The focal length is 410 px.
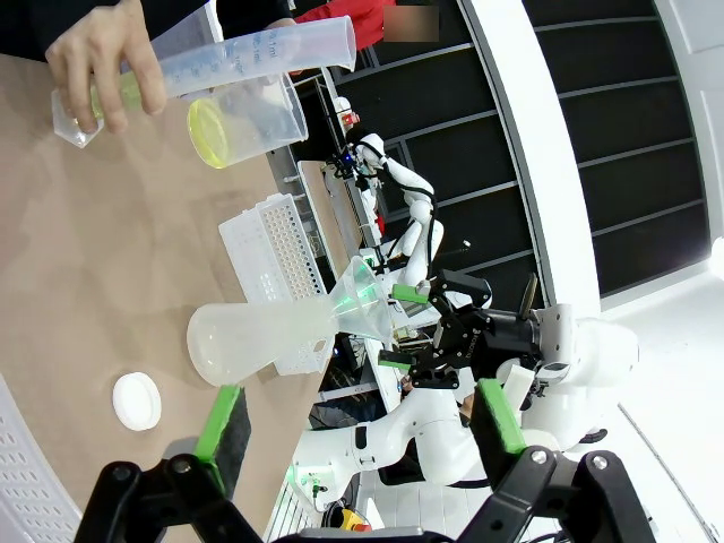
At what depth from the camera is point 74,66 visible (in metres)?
0.221

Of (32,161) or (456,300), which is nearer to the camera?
(32,161)

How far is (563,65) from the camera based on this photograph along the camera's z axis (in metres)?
3.429

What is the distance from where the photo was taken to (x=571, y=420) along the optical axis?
1.541 feet

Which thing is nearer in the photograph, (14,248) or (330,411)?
(14,248)

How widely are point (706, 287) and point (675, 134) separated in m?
1.820

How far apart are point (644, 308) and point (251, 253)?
4702 mm

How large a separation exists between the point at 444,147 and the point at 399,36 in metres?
2.138

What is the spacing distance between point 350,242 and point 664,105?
3.943 m

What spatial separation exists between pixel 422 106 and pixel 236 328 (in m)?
4.047

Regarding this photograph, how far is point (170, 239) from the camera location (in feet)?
1.510

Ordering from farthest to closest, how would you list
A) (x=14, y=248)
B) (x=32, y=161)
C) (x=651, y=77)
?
1. (x=651, y=77)
2. (x=32, y=161)
3. (x=14, y=248)

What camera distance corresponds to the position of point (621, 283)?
4038 mm

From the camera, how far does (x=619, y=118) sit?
3501mm

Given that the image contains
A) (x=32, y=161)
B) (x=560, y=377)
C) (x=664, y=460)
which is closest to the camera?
(x=32, y=161)

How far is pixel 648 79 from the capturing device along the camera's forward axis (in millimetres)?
3277

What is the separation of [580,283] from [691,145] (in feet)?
7.211

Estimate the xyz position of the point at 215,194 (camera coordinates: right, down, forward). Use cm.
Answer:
(-23.1, -13.6, 61.8)

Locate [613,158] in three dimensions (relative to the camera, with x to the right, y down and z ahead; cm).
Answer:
(269.4, -127.8, 364.3)

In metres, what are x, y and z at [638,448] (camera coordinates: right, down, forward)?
(2.054, 1.249, 2.342)

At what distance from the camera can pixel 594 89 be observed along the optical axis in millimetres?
3444

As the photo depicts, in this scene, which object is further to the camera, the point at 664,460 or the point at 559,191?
the point at 559,191

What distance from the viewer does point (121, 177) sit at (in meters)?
0.387
